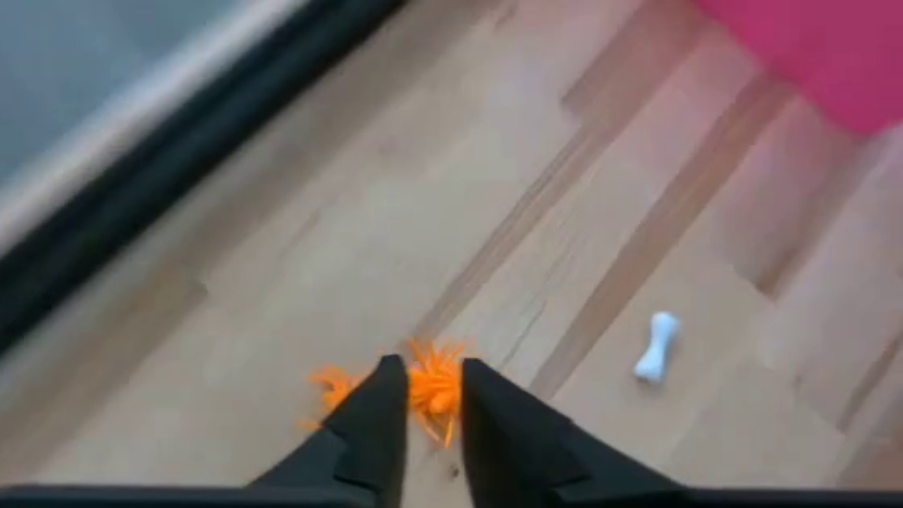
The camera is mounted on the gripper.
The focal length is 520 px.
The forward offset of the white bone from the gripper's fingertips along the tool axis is 0.069 metres.
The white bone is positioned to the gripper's right.
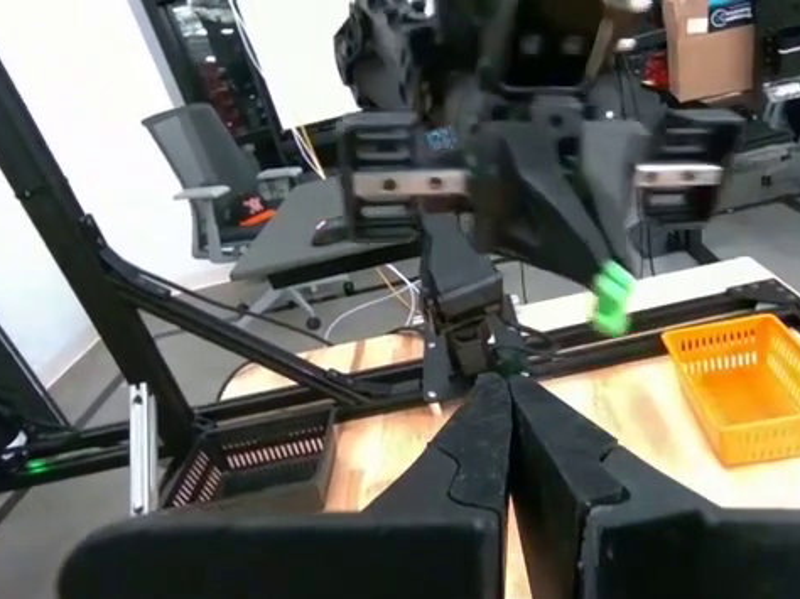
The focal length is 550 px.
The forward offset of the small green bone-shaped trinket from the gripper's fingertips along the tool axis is 0.074 metres.
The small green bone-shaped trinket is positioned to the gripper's right.
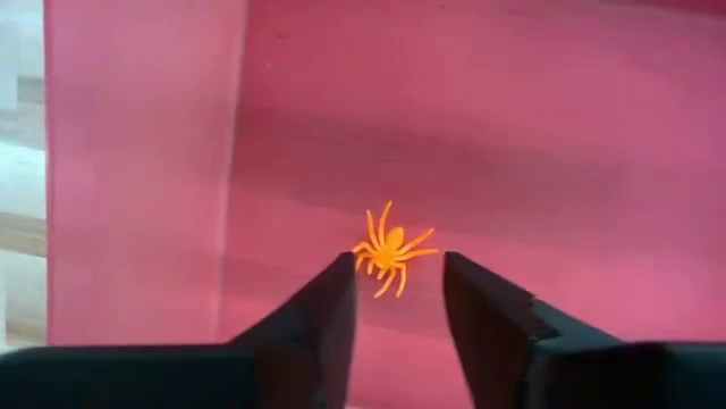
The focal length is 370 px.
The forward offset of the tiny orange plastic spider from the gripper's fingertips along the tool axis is 0.028 metres.
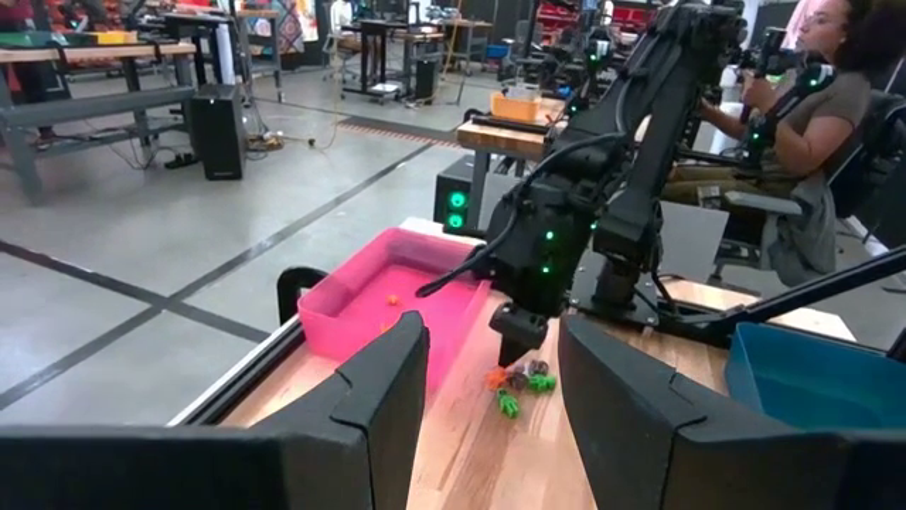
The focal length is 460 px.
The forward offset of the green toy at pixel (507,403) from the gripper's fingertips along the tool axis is 0.323 metres.
